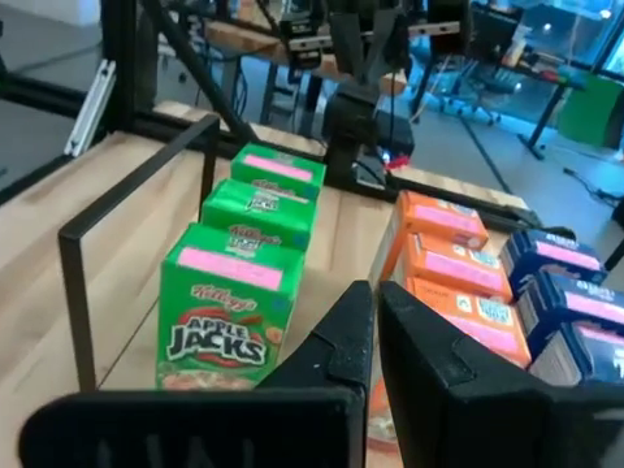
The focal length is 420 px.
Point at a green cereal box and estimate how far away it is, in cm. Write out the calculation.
Position in the image: (230, 277)
Edge pixels: (158, 301), (283, 332)
Size in pixels = √((283 − 158)² + (332 − 301)²) = 129 px
Real size ≈ 7.2 cm
Distance from the camera = focal length × real size / size in pixels = 420 × 7.2 / 129 = 23.4 cm
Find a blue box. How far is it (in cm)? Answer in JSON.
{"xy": [588, 356], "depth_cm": 24.4}
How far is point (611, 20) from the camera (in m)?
3.639
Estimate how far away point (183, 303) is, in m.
0.236
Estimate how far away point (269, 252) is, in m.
0.243
